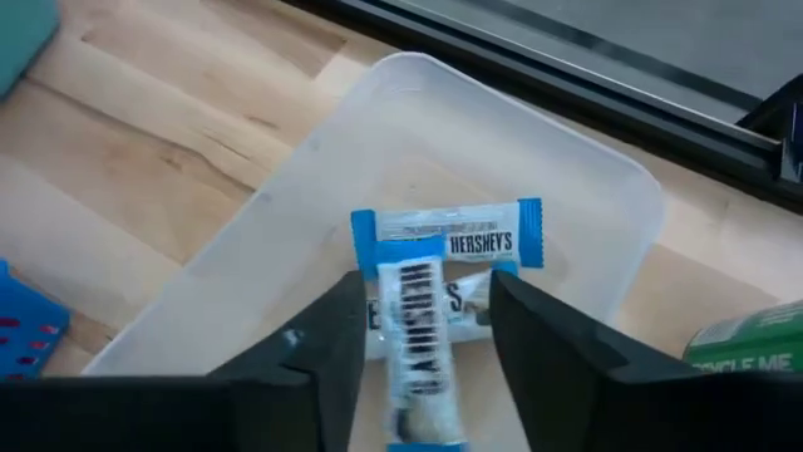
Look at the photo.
If the arm adds an item to the right end of the row formed by the green can seen at (753,342) and the blue-and-white bar seen at (418,339), which one does it go next to, the blue-and-white bar seen at (418,339) or the green can seen at (753,342)?
A: the green can B: the blue-and-white bar
=> A
Which side of the green can seen at (753,342) would I tap, right or left as seen in the image, to move it farther from the blue-and-white bar seen at (418,339)?
A: left B: right
=> A
